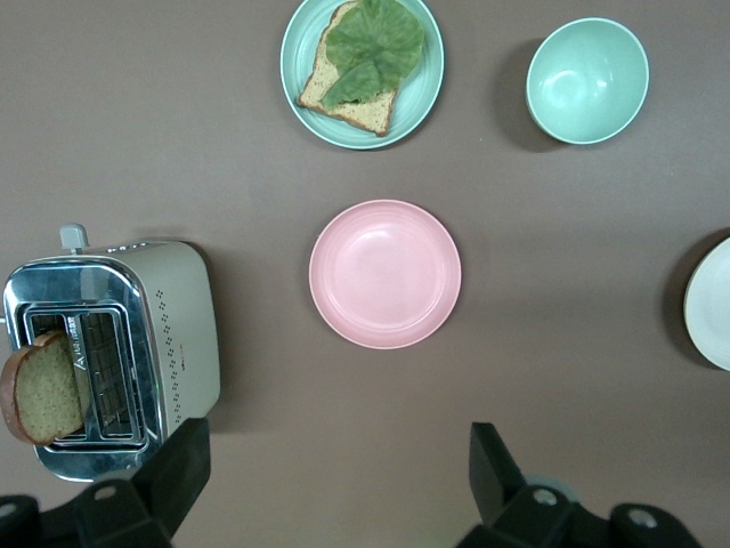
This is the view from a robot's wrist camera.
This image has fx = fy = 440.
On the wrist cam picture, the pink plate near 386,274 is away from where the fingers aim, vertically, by 30 millimeters up.
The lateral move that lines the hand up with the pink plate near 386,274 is 33 millimeters to the right.
